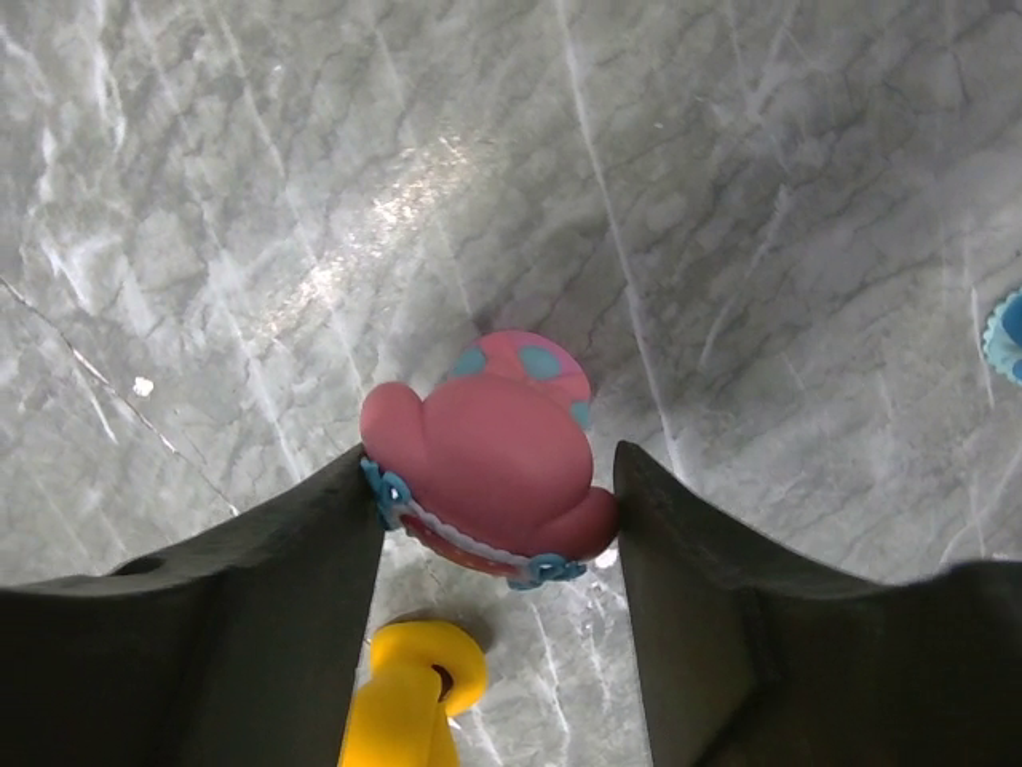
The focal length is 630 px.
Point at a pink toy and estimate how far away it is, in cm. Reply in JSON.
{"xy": [476, 467], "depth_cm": 11.7}
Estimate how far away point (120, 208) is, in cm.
16.0
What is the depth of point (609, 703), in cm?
20.3
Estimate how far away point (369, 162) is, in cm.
14.9
